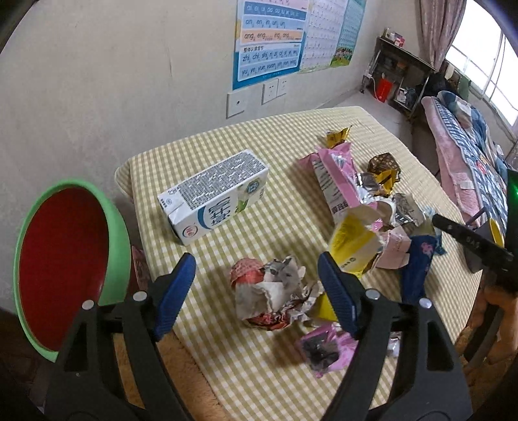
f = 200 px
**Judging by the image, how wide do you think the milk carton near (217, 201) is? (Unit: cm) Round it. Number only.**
6

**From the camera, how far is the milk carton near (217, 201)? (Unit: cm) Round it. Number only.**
18

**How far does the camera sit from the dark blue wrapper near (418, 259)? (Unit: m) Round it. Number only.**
0.18

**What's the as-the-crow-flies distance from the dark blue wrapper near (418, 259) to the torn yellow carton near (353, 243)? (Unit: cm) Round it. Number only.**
12

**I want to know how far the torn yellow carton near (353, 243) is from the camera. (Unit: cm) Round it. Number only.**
16

